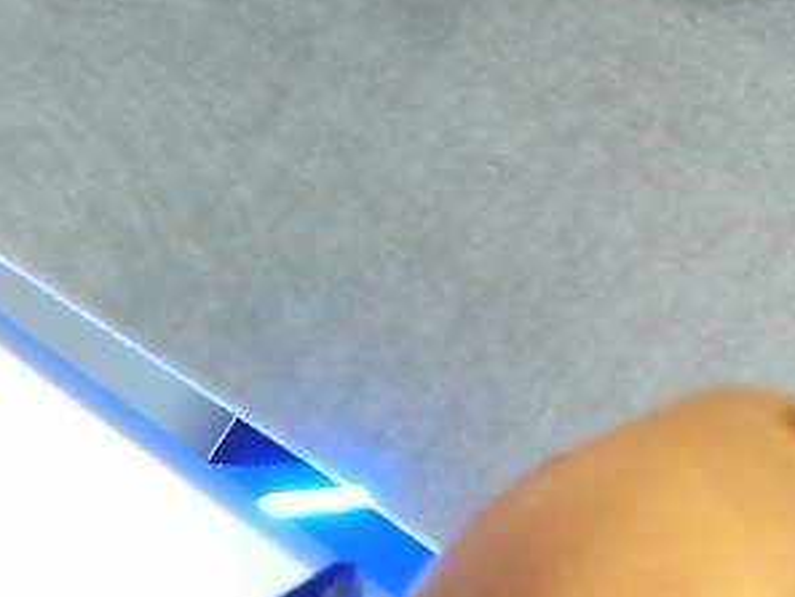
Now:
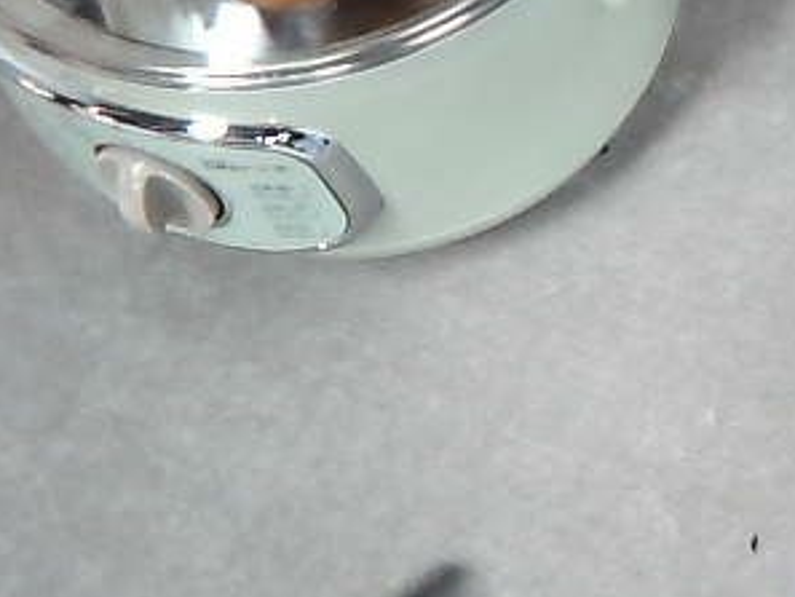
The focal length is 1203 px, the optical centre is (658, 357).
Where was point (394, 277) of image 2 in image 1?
[686, 1]
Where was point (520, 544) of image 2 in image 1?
[792, 385]
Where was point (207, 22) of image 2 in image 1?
out of view
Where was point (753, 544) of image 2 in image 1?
out of view
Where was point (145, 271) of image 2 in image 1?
out of view
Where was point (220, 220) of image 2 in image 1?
out of view
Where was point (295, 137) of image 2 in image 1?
out of view
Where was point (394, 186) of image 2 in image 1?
out of view
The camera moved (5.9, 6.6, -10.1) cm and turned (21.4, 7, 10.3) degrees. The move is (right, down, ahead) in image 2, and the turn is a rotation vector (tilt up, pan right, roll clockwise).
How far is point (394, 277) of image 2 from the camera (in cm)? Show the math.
Same point in image 1: (686, 1)
Lens distortion: small
Corrected for the turn = (686, 1) rotated by (-21.4, -7, -10.3) degrees = (517, 472)
Disparity in y = 472 - 277 = 195 px
Pixels from centre = 472 - 357 = 115 px
Depth = (focal length * move down - pixels from centre * move ahead) / disparity = (1203 * 6.6 - 115 * (-10.1)) / 195 = (7939.8 - (-1161.5)) / 195 = 9101.3 / 195 = 46.7 cm
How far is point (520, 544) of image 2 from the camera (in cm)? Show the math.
Same point in image 1: (792, 385)
Lens distortion: small
Corrected for the turn = (792, 385) rotated by (-21.4, -7, -10.3) degrees = (694, 844)
Disparity in y = 844 - 544 = 300 px
Pixels from centre = 844 - 357 = 487 px
Depth = (focal length * move down - pixels from centre * move ahead) / disparity = (1203 * 6.6 - 487 * (-10.1)) / 300 = (7939.8 - (-4918.7)) / 300 = 12858.5 / 300 = 42.9 cm
